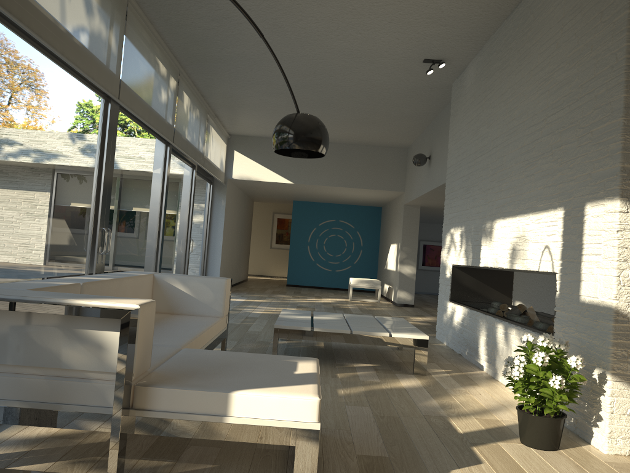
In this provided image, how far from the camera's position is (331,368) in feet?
14.0

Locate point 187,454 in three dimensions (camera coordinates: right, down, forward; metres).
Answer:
(-0.54, 0.95, 2.31)

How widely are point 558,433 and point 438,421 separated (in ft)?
2.07

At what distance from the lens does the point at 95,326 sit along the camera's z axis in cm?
198

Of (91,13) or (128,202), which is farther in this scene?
(128,202)

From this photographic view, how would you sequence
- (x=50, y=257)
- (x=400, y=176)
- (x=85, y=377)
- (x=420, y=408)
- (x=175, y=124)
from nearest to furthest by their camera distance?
1. (x=85, y=377)
2. (x=420, y=408)
3. (x=50, y=257)
4. (x=175, y=124)
5. (x=400, y=176)

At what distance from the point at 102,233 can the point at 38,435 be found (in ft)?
8.34

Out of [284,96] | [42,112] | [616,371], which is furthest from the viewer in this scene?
[284,96]

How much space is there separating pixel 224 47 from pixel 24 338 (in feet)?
15.2

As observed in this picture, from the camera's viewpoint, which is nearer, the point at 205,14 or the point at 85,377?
the point at 85,377

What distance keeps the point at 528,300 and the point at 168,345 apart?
757 centimetres

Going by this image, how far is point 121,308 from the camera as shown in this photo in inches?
76.5

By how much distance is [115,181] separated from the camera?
503cm

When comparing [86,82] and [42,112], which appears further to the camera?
[86,82]

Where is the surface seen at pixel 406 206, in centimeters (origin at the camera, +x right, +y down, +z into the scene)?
(176, -44, 1052)

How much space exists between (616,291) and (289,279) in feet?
37.3

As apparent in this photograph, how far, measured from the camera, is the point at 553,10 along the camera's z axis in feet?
12.4

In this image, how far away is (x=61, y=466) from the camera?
2.09 meters

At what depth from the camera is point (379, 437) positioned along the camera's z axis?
2.72m

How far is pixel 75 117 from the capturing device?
412cm

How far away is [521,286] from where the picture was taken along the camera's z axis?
30.6 feet

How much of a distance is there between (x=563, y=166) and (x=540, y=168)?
0.34 m

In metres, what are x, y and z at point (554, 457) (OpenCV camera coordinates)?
(1.14, 1.09, 2.61)
